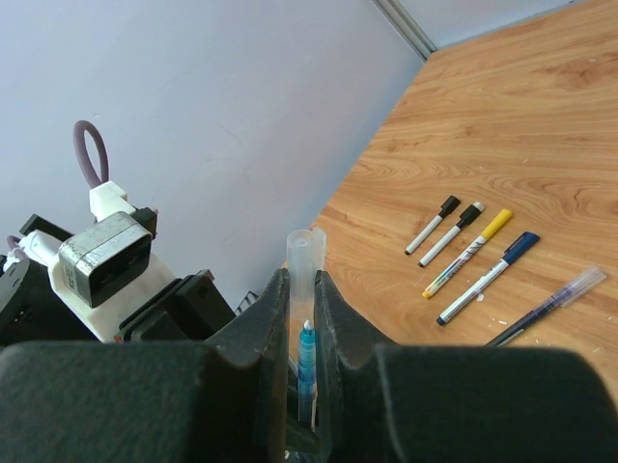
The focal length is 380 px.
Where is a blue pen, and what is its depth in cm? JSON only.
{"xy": [528, 238], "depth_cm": 39.3}
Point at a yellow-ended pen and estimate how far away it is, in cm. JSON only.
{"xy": [500, 219], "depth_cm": 43.7}
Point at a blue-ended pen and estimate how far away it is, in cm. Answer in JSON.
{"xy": [593, 275], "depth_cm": 32.8}
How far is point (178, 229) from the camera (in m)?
0.80
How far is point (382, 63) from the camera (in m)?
0.89
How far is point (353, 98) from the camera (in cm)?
88.4
